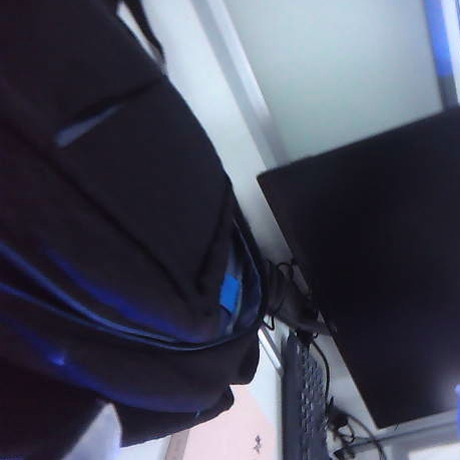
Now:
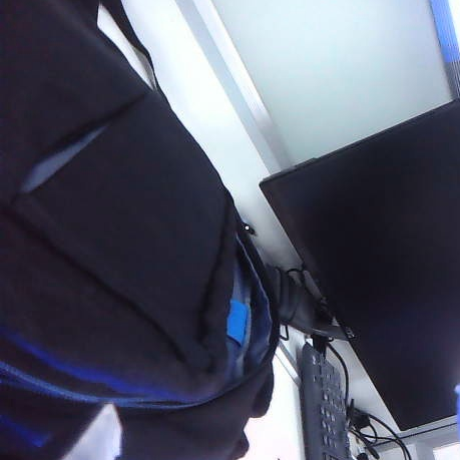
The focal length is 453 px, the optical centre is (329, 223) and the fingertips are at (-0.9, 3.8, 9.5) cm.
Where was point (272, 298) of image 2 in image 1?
[263, 275]
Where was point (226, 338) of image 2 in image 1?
[219, 304]
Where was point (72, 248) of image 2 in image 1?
[97, 194]
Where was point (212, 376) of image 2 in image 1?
[209, 318]
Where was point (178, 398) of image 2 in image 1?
[178, 333]
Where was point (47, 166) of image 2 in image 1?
[73, 131]
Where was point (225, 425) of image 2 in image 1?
[215, 374]
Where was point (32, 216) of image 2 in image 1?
[65, 164]
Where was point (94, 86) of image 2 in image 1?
[115, 66]
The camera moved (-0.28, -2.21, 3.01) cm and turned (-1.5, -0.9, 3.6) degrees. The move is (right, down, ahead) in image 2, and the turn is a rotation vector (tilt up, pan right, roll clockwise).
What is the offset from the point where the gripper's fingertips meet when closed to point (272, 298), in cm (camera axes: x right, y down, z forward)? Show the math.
Same point in image 1: (263, 275)
Lens distortion: small
Without the rotation = (263, 275) rotated by (1.5, 0.9, -3.6) degrees = (273, 267)
Parallax in y = 267 - 298 = -31 px
Pixels from centre = 267 - 223 = 44 px
Depth = (focal length × move down - pixels from centre × move ahead) / parallax = (453 × (-2.21) - 44 × 3.01) / (-31) = (-1001.13 - 132.44) / (-31) = -1133.57 / (-31) = 36.6 cm
Right of the camera = (x - centre x) × depth / focal length = (272 - 329) × 36.6 / 453 = -4.6 cm
Down from the camera = (y - centre y) × depth / focal length = (298 - 223) × 36.6 / 453 = 6.1 cm
Offset = (right, down, depth) - fingertips = (-4.6, 6.1, 36.6) - (-0.9, 3.8, 9.5) = (-3.7, 2.3, 27.1) cm
If I closed now, would that point be between the fingertips? no
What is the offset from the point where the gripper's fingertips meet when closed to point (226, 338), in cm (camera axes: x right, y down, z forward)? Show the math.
Same point in image 1: (219, 304)
Lens distortion: small
Without the rotation = (219, 304) rotated by (1.5, 0.9, -3.6) degrees = (232, 298)
Parallax in y = 298 - 338 = -40 px
Pixels from centre = 298 - 223 = 75 px
Depth = (focal length × move down - pixels from centre × move ahead) / parallax = (453 × (-2.21) - 75 × 3.01) / (-40) = (-1001.13 - 225.75) / (-40) = -1226.88 / (-40) = 30.7 cm
Right of the camera ≈ -6.9 cm
Down from the camera ≈ 7.7 cm
Offset = (right, down, depth) - fingertips = (-6.9, 7.7, 30.7) - (-0.9, 3.8, 9.5) = (-6.0, 3.9, 21.2) cm
If I closed now, would that point be between the fingertips? no
